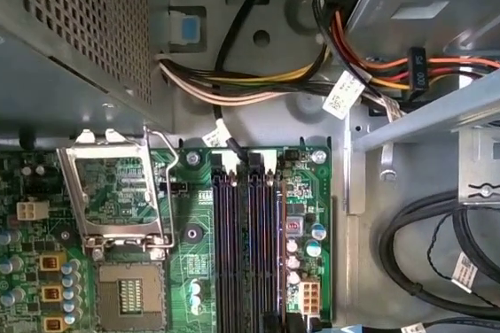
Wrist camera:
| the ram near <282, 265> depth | 195 mm |
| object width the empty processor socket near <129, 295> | 40 mm |
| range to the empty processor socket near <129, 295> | 205 mm |
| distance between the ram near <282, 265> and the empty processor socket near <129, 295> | 91 mm |
